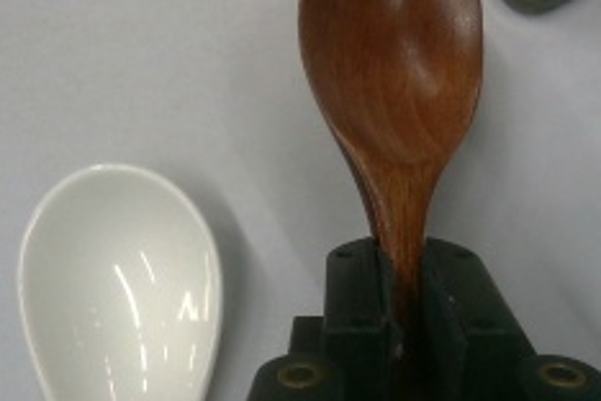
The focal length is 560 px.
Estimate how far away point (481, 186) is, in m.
0.14
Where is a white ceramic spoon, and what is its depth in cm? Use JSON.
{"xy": [119, 258], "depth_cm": 12.3}
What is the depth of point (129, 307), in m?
0.12
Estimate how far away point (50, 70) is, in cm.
15.1
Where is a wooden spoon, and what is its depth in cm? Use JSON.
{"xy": [391, 44], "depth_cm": 9.5}
